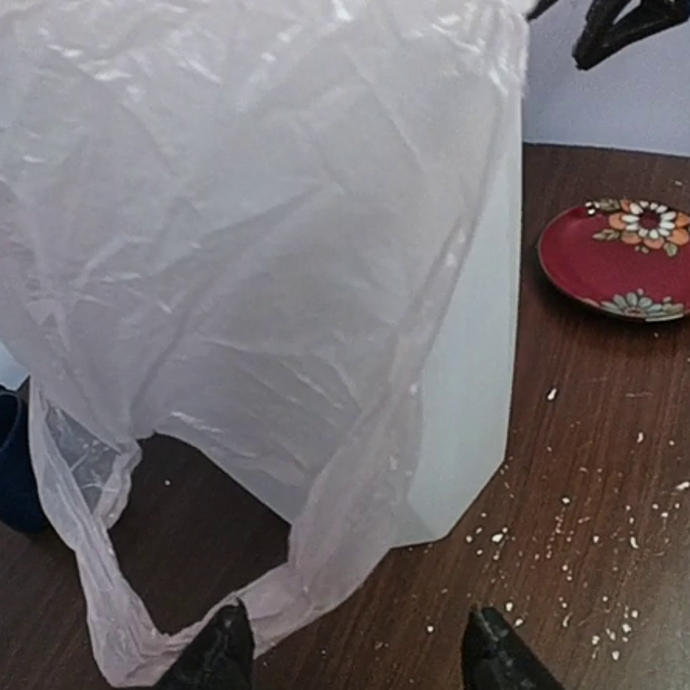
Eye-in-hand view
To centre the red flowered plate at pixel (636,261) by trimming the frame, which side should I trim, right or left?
left
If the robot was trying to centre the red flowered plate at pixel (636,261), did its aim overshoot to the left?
yes
